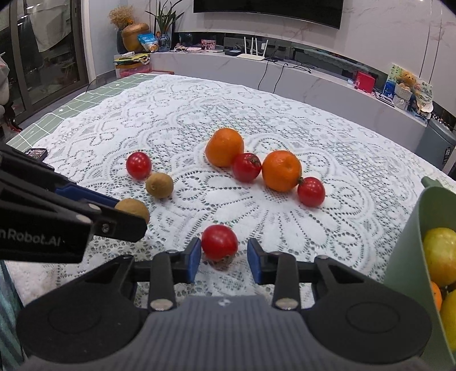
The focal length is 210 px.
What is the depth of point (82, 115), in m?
0.367
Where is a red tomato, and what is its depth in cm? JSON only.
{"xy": [219, 241], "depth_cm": 15.6}
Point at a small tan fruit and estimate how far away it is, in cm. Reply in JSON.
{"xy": [159, 184], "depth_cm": 19.8}
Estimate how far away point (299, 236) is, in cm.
18.8
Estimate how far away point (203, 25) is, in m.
1.501
